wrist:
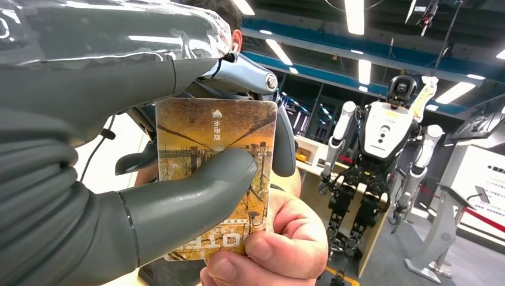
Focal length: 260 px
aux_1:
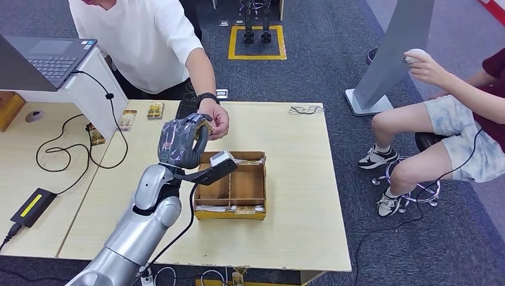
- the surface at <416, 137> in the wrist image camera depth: 1.88 m
